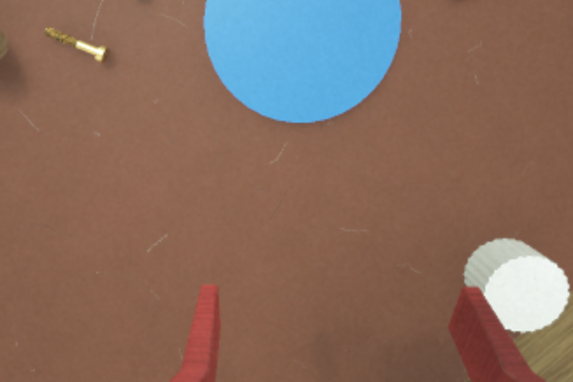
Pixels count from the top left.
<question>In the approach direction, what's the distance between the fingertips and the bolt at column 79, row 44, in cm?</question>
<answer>14.7 cm.</answer>
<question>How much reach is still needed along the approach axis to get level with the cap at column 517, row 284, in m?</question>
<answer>0.075 m.</answer>
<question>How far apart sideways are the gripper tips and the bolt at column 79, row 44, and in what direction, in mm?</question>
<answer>121 mm to the left.</answer>
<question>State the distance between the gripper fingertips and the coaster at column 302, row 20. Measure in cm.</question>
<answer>15.6 cm.</answer>
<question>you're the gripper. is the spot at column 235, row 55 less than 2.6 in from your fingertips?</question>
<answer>No.</answer>
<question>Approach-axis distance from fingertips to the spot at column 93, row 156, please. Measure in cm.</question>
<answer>13.0 cm.</answer>
